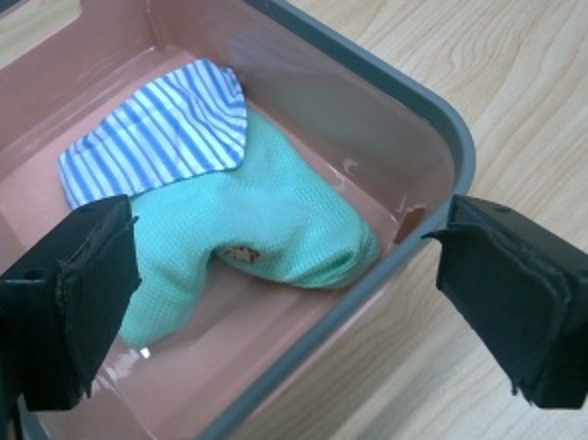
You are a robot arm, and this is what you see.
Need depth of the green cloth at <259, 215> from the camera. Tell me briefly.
21.5cm.
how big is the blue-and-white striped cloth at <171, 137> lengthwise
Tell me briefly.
11.5cm or so.
